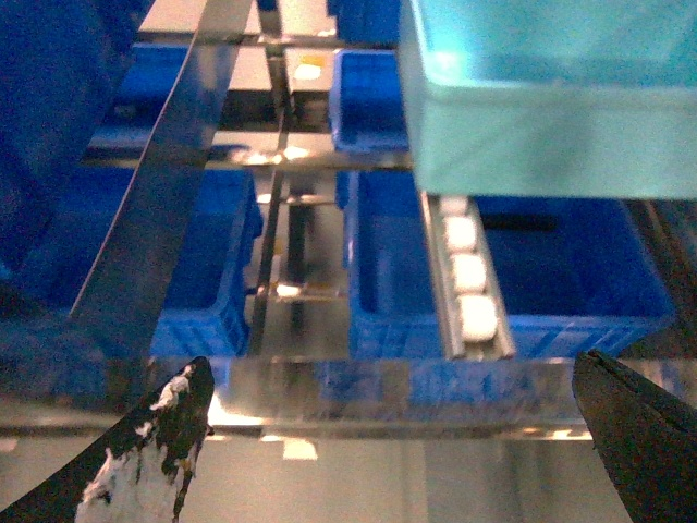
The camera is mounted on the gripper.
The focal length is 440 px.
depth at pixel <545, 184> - 35 centimetres
